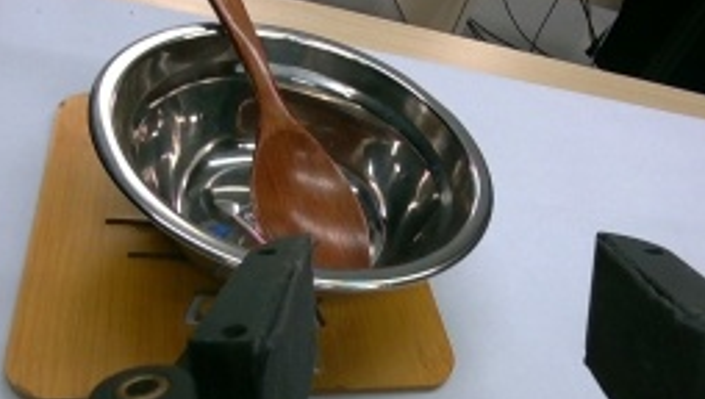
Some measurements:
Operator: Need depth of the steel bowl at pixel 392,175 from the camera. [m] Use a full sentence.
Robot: The steel bowl at pixel 392,175 sits 0.252 m from the camera.
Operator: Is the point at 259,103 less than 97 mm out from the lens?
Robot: no
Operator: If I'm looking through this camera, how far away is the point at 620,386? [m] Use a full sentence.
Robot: The estimated depth of the point at 620,386 from the camera is 0.088 m.
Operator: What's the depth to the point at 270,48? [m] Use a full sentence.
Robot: Seen from the camera, the point at 270,48 lies at a depth of 0.252 m.
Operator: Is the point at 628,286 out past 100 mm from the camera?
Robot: no
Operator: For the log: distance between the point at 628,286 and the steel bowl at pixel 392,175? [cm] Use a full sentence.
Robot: The actual distance between the point at 628,286 and the steel bowl at pixel 392,175 is close to 17.0 cm.
